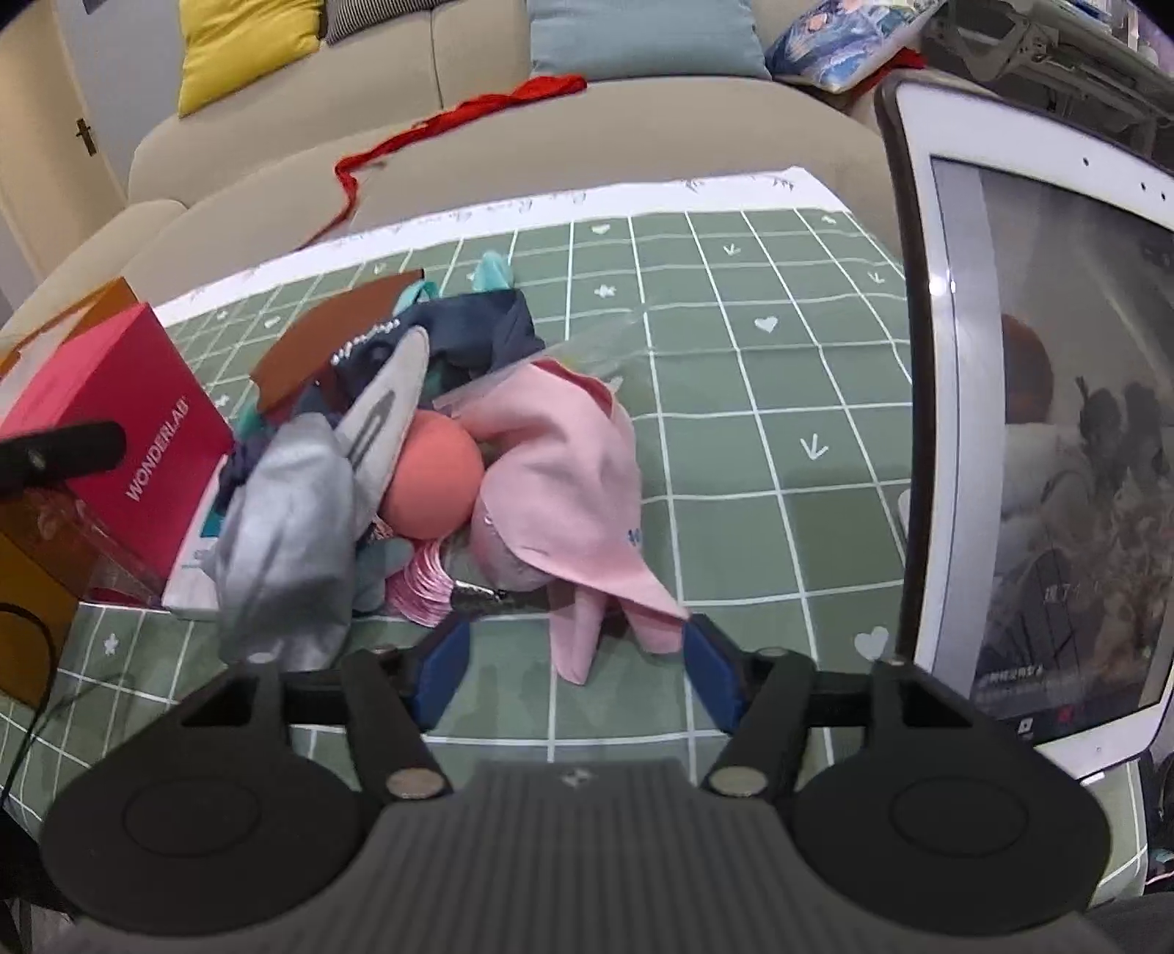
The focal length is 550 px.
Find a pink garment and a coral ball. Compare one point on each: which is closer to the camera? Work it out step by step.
Pink garment: pixel (560, 494), depth ≈ 17.4 cm
Coral ball: pixel (434, 488), depth ≈ 19.8 cm
Compare the depths: 17.4 < 19.8
Answer: pink garment
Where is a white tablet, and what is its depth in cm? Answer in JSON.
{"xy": [1004, 279], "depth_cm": 9.2}
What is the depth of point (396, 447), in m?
0.189
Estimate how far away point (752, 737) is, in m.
0.072
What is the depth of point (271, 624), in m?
0.175
